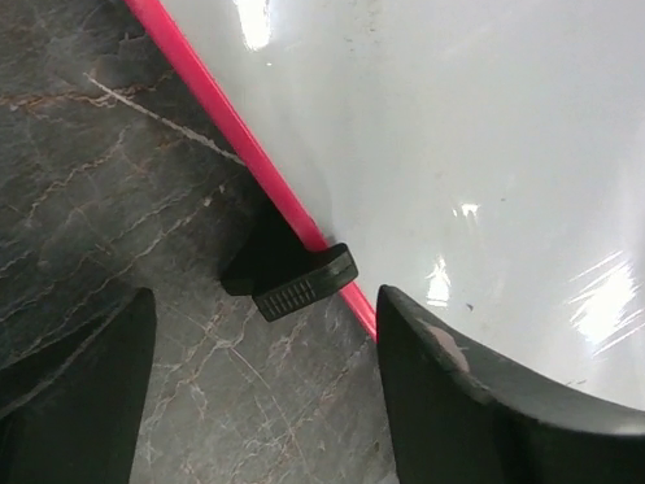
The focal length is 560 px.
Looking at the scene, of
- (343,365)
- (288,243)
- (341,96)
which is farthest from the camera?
(343,365)

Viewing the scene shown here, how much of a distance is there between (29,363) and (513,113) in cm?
15.4

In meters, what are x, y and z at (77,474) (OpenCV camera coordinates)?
(-0.039, 0.037, 0.086)

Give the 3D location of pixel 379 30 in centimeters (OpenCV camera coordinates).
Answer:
(1.5, -5.7, 15.1)

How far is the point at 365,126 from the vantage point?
16.5cm

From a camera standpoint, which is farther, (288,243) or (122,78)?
(288,243)

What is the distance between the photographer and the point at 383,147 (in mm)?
171

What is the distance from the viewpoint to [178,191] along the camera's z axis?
0.514 feet

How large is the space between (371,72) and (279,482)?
0.469 feet

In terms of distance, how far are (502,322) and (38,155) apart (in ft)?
0.57

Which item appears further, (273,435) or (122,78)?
(273,435)

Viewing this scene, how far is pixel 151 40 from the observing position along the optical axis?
14.6 cm

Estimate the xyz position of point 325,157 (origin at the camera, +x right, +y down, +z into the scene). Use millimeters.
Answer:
(0, -25, 164)

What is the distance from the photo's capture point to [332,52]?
0.491ft

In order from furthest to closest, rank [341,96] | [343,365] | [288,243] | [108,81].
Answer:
[343,365] → [288,243] → [341,96] → [108,81]

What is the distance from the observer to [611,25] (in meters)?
0.17

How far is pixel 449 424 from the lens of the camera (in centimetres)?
9.2

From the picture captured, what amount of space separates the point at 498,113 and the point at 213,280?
0.10 m

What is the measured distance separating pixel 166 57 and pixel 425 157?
8.4 cm

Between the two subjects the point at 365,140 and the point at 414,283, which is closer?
the point at 365,140

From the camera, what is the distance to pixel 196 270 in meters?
0.16

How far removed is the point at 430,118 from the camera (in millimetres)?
171

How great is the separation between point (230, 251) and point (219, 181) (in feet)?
0.07
